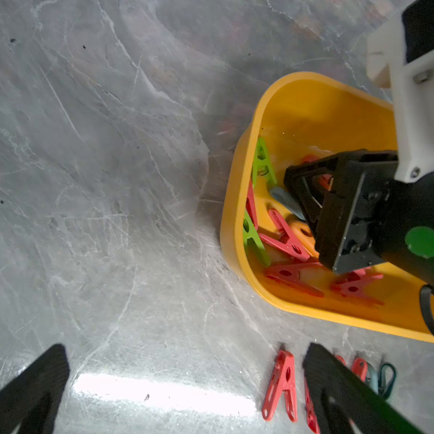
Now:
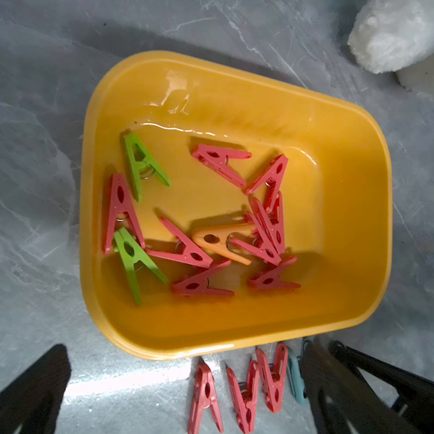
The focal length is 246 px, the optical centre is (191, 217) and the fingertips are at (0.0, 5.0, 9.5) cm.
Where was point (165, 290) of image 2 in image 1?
[261, 269]
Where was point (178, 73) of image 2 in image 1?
[319, 93]
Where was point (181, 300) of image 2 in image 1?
[277, 282]
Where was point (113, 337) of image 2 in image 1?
[253, 281]
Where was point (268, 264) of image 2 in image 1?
[352, 274]
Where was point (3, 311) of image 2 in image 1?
[143, 251]
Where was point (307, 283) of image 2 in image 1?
[391, 303]
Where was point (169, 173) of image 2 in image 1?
[276, 176]
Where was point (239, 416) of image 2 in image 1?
[309, 414]
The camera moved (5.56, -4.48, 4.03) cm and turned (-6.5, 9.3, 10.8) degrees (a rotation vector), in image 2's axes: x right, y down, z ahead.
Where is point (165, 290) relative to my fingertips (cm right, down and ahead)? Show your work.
In image 1: (261, 269)
Lens distortion: small
With the camera's turn undone = (261, 269) rotated by (6.5, -9.3, -10.8) degrees = (224, 230)
Disparity in y = 230 − 290 = -60 px
Pixels from centre = 230 − 217 = 13 px
Depth = (focal length × move down − pixels from centre × move ahead) / disparity = (246 × (-4.48) − 13 × 4.03) / (-60) = (-1102.08 − 52.39) / (-60) = -1154.47 / (-60) = 19.2 cm
Right of the camera ≈ -2.0 cm
Down from the camera ≈ 5.4 cm
Offset = (right, down, depth) − fingertips = (-2.0, 5.4, 19.2) − (0.0, 5.0, 9.5) = (-2.0, 0.4, 9.7) cm
Between the fingers? no
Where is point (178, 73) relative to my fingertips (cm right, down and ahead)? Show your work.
In image 1: (319, 93)
Lens distortion: small
With the camera's turn undone = (319, 93) rotated by (6.5, -9.3, -10.8) degrees = (251, 46)
Disparity in x = 251 − 178 = 73 px
Pixels from centre = 251 − 191 = 60 px
Depth = (focal length × move right − pixels from centre × move ahead) / disparity = (246 × 5.56 − 60 × 4.03) / 73 = (1367.76 − 241.8) / 73 = 1125.96 / 73 = 15.4 cm
Right of the camera ≈ -0.8 cm
Down from the camera ≈ -8.4 cm
Offset = (right, down, depth) − fingertips = (-0.8, -8.4, 15.4) − (0.0, 5.0, 9.5) = (-0.8, -13.4, 5.9) cm
Between the fingers? no
